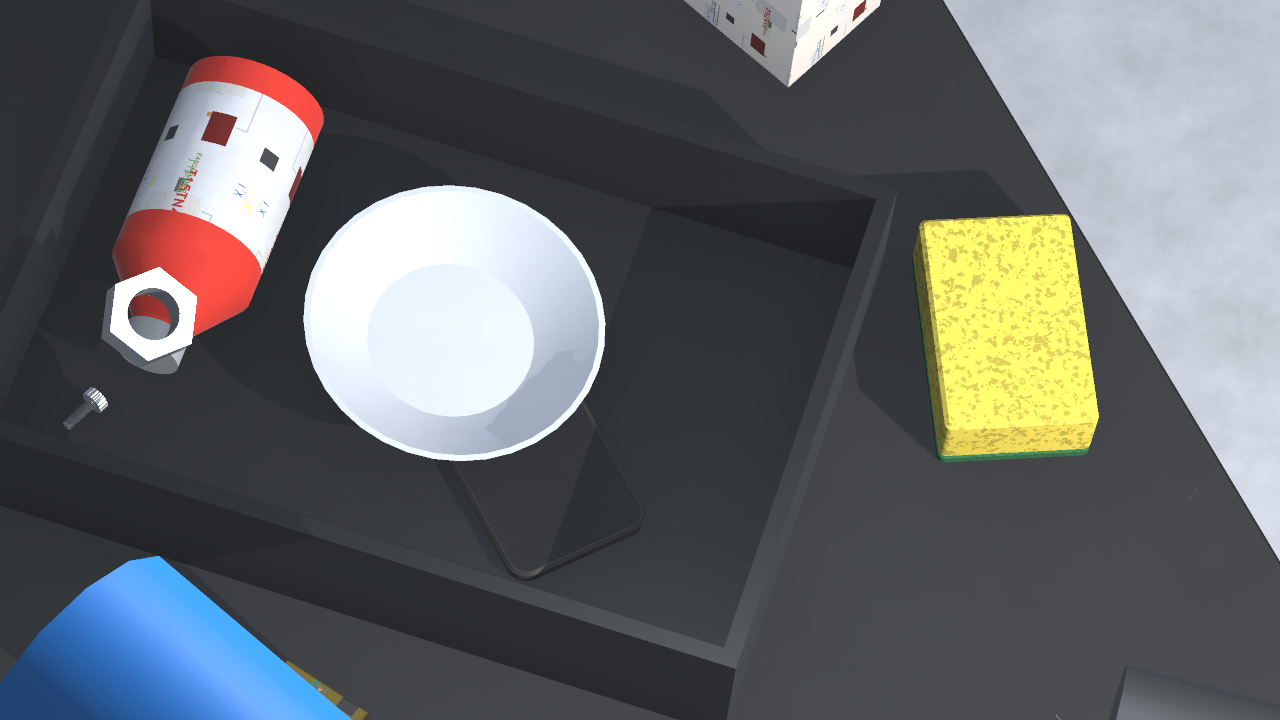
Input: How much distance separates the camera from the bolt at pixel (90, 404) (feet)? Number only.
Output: 7.2
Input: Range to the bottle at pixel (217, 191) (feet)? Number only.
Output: 7.1
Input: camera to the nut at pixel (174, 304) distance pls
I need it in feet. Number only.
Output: 7.0
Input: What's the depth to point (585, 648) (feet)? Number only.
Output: 6.9
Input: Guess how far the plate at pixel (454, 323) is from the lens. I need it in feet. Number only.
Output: 7.2
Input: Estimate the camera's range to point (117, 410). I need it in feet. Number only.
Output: 7.2
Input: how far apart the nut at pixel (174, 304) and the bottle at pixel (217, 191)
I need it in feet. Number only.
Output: 0.2
